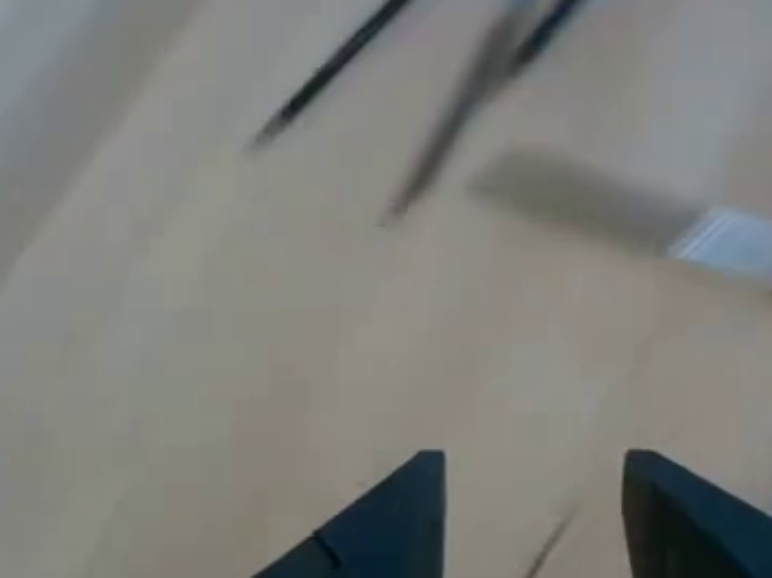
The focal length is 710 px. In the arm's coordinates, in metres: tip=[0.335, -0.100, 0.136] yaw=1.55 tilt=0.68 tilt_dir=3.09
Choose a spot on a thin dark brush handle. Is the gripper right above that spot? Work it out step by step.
Thin dark brush handle: pixel (284, 112)
Spot straight below the gripper: (472, 548)
Gap right in the image ≈ -0.077 m
Gap up in the image ≈ 0.178 m
Image right, in the arm's axes = (cos(yaw), sin(yaw)) = (cos(1.55), sin(1.55)) = (0.021, 1.000)
Image up, in the arm's axes = (-sin(yaw), cos(yaw)) = (-1.000, 0.021)
Move = gap right × image right + gap up × image up = -0.077 × (0.021, 1.000) + 0.178 × (-1.000, 0.021) = (-0.180, -0.073) m
New position = tip + move = (0.335, -0.100) + (-0.180, -0.073) = (0.155, -0.173) m
Distance to move = √((-0.180)² + (-0.073)²) = 0.194 m
Lined up (within 0.02 m)? 0.194 ≥ 0.02, so no
